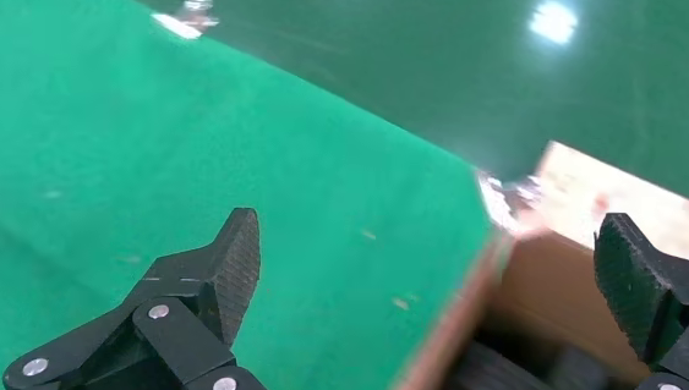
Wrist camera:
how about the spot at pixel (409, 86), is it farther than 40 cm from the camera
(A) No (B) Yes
B
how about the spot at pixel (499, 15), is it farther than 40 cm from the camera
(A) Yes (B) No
A
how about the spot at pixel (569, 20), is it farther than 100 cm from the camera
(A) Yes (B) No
B
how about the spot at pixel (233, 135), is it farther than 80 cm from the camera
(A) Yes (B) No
B
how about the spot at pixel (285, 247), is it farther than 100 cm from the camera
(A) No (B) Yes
A
